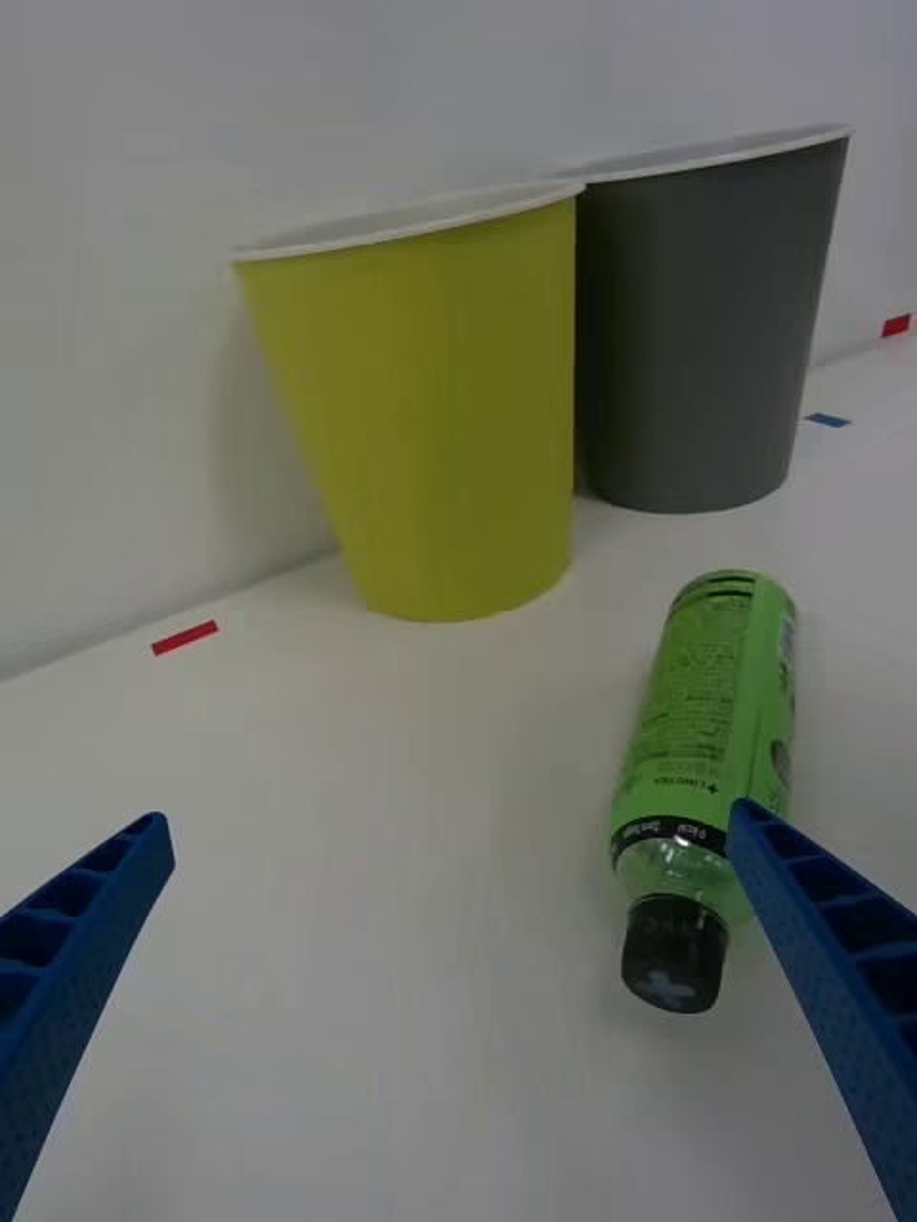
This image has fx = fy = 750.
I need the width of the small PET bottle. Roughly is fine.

60 millimeters

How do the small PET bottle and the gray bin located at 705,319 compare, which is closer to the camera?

the small PET bottle

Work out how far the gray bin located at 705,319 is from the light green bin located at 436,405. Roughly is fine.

197 millimeters

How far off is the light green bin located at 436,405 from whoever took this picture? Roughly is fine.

394 millimeters

